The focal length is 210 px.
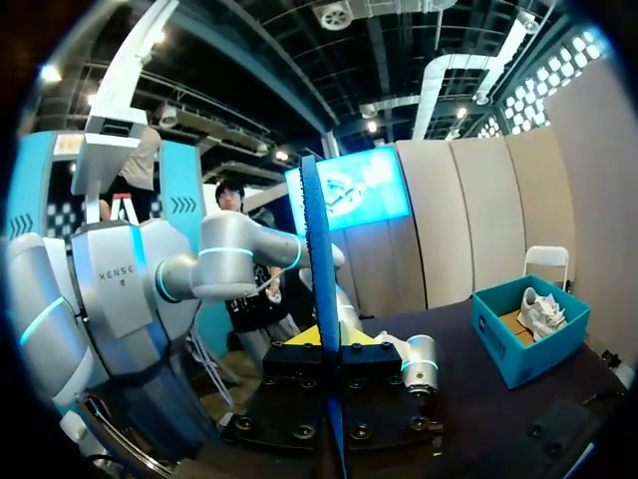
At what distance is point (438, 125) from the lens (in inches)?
195.50

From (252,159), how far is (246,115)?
1658mm

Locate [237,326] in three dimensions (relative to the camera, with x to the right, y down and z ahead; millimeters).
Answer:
(-637, 542, 1223)

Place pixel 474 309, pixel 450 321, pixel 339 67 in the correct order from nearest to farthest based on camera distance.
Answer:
pixel 474 309, pixel 450 321, pixel 339 67

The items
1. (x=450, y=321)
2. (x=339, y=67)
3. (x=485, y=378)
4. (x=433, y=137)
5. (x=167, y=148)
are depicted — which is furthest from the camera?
(x=433, y=137)

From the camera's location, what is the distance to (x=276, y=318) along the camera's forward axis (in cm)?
131.0

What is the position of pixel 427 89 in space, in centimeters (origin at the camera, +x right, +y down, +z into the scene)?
(203.6, -338.8, 328.8)

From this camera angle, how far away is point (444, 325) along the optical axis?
713mm

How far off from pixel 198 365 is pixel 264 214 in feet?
6.607

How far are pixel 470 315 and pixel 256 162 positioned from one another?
6.189 metres

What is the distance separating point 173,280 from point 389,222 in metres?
1.766

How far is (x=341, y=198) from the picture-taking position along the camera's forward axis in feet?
6.028

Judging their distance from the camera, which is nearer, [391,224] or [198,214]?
[391,224]

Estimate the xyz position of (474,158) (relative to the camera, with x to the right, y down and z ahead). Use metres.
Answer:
(1.519, -0.942, 1.754)

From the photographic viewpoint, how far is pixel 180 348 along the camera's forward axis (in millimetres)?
484

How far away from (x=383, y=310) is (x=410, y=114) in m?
5.188

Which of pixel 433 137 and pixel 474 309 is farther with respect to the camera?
pixel 433 137

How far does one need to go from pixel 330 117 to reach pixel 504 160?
14.258 ft

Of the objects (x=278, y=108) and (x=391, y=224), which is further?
(x=278, y=108)

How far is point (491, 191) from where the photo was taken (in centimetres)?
175.7

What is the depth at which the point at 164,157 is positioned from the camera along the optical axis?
1.708 metres

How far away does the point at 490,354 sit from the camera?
0.436 meters

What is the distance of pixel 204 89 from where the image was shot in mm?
2510
